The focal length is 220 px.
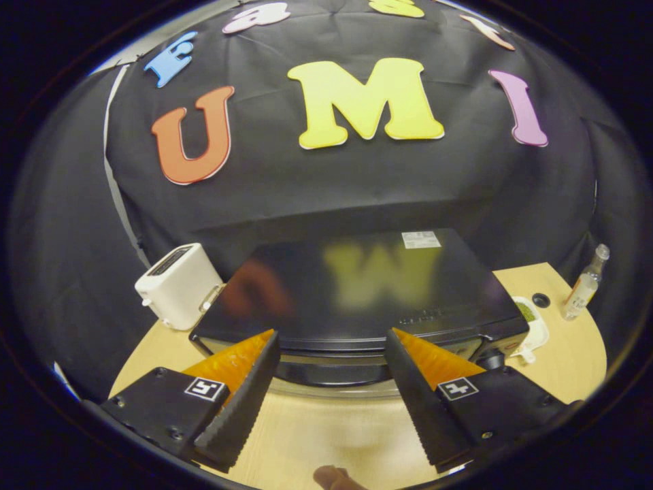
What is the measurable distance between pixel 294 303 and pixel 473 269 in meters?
0.194

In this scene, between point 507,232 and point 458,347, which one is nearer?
point 458,347

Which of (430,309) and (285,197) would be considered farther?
(285,197)

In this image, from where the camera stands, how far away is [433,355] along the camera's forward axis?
0.094m

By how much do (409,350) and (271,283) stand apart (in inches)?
7.13

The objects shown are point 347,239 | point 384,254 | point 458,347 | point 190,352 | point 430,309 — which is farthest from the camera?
point 190,352

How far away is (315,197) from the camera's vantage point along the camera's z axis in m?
0.505

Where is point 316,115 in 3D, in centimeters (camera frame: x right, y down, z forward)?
(-2.6, -34.1, 41.7)

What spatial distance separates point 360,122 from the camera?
1.353 feet

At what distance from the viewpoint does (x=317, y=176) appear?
0.482 meters

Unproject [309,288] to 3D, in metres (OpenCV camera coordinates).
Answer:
(-0.018, 0.053, 0.226)

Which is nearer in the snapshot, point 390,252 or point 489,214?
point 390,252

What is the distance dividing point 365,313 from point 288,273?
0.120 metres

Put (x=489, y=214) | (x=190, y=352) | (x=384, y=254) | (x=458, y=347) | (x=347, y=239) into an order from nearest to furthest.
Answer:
(x=458, y=347) < (x=384, y=254) < (x=347, y=239) < (x=190, y=352) < (x=489, y=214)

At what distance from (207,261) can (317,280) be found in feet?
1.367

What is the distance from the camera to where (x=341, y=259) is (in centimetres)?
27.2

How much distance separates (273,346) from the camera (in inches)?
4.90

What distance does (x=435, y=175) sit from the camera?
438 mm

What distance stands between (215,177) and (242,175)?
0.084 meters

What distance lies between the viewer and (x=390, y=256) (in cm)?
25.9

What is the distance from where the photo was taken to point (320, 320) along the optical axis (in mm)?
180

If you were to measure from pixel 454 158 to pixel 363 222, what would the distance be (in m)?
0.289

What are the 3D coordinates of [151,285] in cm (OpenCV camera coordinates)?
(-38.0, 9.7, 34.9)
